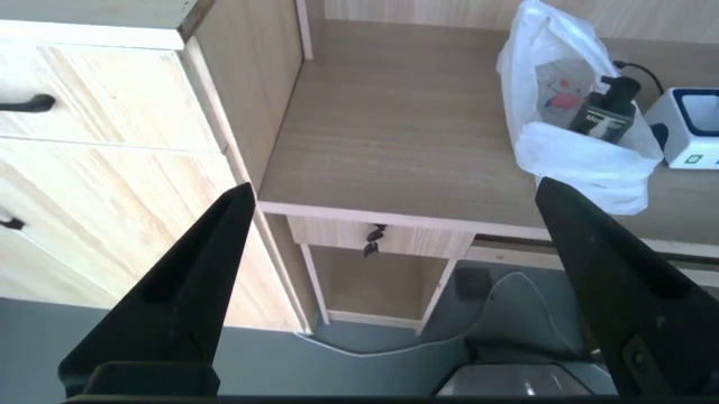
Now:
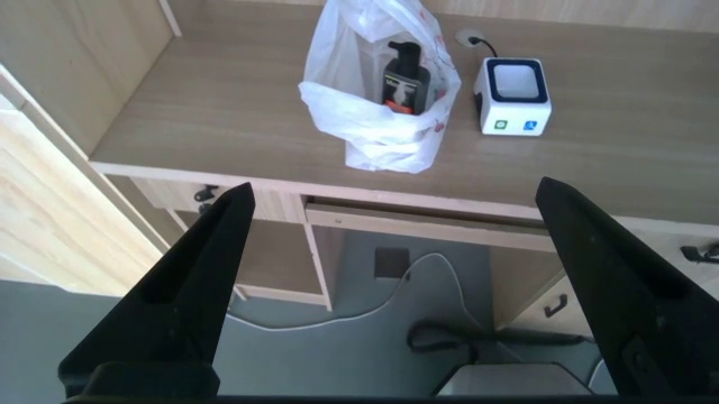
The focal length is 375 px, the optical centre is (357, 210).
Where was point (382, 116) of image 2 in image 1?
[625, 159]
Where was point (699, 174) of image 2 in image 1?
out of view
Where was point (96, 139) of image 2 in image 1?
[261, 176]
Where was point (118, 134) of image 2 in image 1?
[281, 169]
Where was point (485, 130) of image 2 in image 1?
[674, 165]
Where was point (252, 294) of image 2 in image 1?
[336, 318]
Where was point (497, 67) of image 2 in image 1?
[685, 98]
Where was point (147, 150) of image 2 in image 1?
[319, 188]
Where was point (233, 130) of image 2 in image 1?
[402, 165]
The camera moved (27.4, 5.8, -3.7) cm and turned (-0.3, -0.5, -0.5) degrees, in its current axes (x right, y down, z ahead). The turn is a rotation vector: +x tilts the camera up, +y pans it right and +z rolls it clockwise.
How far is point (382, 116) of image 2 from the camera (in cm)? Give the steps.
Same point in image 1: (625, 159)
Lens distortion: small
Without the rotation = (625, 159) rotated by (0.3, 0.5, 0.5) degrees = (631, 159)
Shift in x = 631 - 382 = 249 px
Pixels from centre = 631 - 357 = 274 px
Depth = (focal length × move right - pixels from centre × move ahead) / shift = (375 × 27.4 - 274 × (-3.7)) / 249 = (10275 - (-1013.8)) / 249 = 11288.8 / 249 = 45.3 cm
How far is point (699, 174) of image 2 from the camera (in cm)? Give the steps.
Same point in image 1: out of view, so can't triangulate
Depth by eye ≈ 55.4 cm
